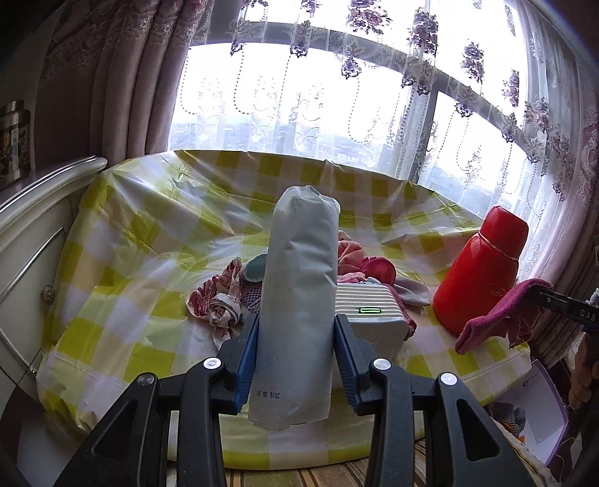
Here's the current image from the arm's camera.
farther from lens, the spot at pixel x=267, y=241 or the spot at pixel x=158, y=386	the spot at pixel x=267, y=241
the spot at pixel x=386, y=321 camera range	17.3 centimeters
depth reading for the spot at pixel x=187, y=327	27.2 centimeters
